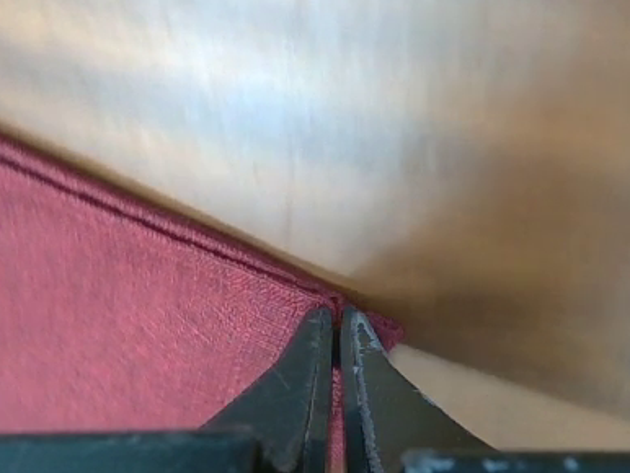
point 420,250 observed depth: 13.8 centimetres.
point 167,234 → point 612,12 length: 11.2 centimetres.
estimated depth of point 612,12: 10.3 centimetres.
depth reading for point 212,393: 18.5 centimetres.
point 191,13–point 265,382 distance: 8.1 centimetres.
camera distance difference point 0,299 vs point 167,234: 4.1 centimetres.
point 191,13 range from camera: 13.7 centimetres.
